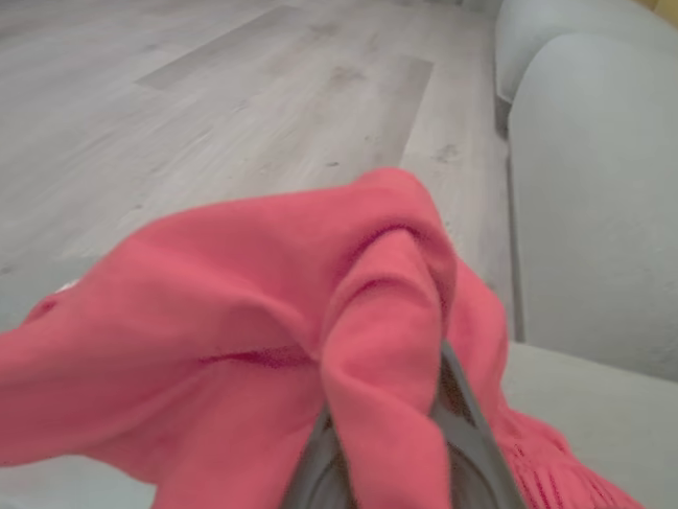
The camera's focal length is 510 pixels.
- point column 278, row 56 depth: 1794 mm
- nearer to lens (point column 304, row 53 / point column 434, row 146): point column 434, row 146
- point column 664, row 316 camera depth: 406 mm
- point column 531, row 250 z distance from camera: 728 mm
- point column 662, row 438 depth value: 223 mm
